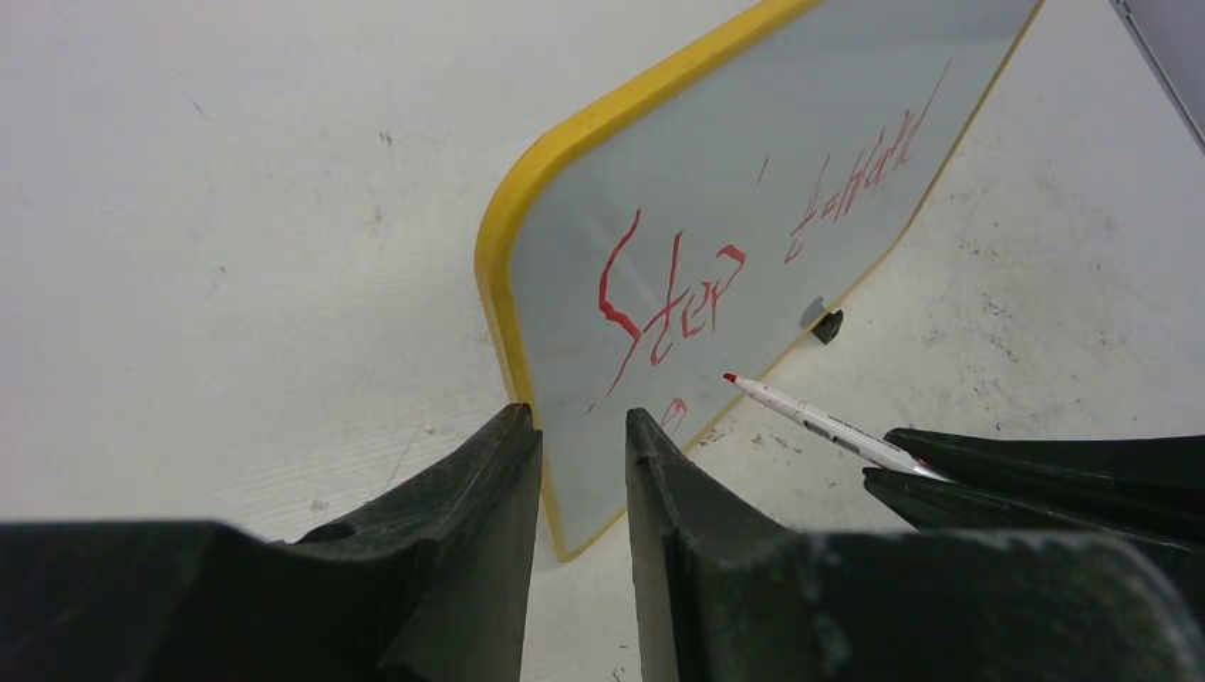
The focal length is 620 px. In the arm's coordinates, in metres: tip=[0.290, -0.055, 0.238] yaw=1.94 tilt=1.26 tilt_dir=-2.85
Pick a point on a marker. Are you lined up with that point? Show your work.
Marker: at (876, 451)
Where the gripper would land if it went straight down: (496, 512)
Offset right in the picture ≈ 0.136 m
Offset up in the picture ≈ 0.013 m
Picture right, in the arm's axes = (cos(yaw), sin(yaw)) = (cos(1.94), sin(1.94)) = (-0.361, 0.933)
Picture up, in the arm's axes = (-sin(yaw), cos(yaw)) = (-0.933, -0.361)
Move = offset right × picture right + offset up × picture up = 0.136 × (-0.361, 0.933) + 0.013 × (-0.933, -0.361) = (-0.061, 0.122) m
Target = tip + move = (0.290, -0.055) + (-0.061, 0.122) = (0.229, 0.067) m
Distance to move = √((-0.061)² + 0.122²) = 0.136 m
Lined up (within 0.02 m)? 0.136 ≥ 0.02, so no
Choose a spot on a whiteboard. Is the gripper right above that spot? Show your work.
Whiteboard: at (705, 206)
Where the gripper would land if it went straight down: (496, 512)
Offset right in the picture ≈ 0.035 m
Offset up in the picture ≈ 0.064 m
Picture right, in the arm's axes = (cos(yaw), sin(yaw)) = (cos(1.94), sin(1.94)) = (-0.361, 0.933)
Picture up, in the arm's axes = (-sin(yaw), cos(yaw)) = (-0.933, -0.361)
Move = offset right × picture right + offset up × picture up = 0.035 × (-0.361, 0.933) + 0.064 × (-0.933, -0.361) = (-0.072, 0.010) m
Target = tip + move = (0.290, -0.055) + (-0.072, 0.010) = (0.218, -0.045) m
Distance to move = √((-0.072)² + 0.010²) = 0.073 m
Lined up (within 0.02 m)? 0.073 ≥ 0.02, so no
